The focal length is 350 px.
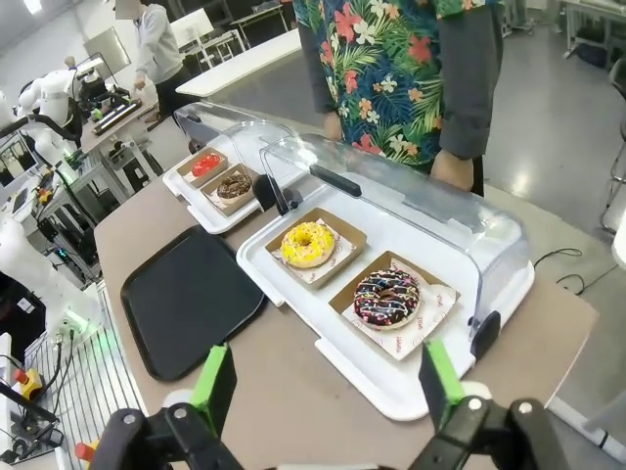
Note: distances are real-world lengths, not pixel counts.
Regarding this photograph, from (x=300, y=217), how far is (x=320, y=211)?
0.055 m

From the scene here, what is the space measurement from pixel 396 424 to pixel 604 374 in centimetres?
112.4

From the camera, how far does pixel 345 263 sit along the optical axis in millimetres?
581

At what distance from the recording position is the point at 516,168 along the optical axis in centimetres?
184.6

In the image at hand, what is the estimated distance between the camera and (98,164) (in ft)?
6.189

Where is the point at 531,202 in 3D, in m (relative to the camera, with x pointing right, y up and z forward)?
(1.161, 0.213, 1.623)

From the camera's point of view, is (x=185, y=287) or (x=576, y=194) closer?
(x=185, y=287)

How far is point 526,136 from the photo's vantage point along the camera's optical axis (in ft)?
6.589

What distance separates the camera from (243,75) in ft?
5.034

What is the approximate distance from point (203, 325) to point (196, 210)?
339 mm

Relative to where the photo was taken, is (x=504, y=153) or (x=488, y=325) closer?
(x=488, y=325)

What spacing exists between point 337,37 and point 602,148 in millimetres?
2161

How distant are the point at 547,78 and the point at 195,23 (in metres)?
3.416

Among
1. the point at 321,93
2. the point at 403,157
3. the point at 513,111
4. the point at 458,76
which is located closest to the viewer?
the point at 458,76

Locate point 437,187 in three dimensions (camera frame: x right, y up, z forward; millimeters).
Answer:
(148, 65, 401)

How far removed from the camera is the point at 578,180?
1.598 metres

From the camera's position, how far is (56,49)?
3.710 meters

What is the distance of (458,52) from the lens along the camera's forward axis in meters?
0.439

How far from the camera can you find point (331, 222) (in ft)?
2.109

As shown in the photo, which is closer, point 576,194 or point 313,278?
point 313,278

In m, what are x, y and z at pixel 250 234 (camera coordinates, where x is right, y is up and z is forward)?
(-0.131, 0.016, 0.726)

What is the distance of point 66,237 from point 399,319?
2.596 m

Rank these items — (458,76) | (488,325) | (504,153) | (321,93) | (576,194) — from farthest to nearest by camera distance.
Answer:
(504,153) → (576,194) → (321,93) → (458,76) → (488,325)
